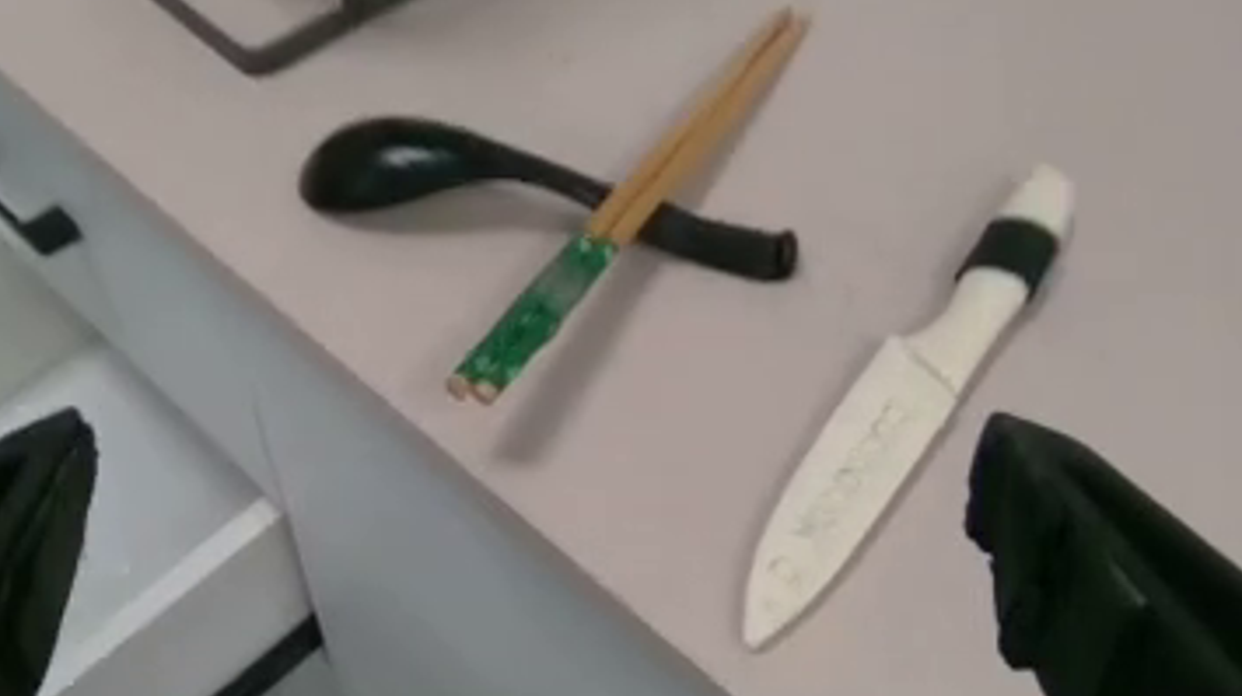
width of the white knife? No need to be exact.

roughly 3 centimeters

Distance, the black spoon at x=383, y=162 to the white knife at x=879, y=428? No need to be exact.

roughly 17 centimeters

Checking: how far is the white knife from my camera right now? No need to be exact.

roughly 32 centimeters

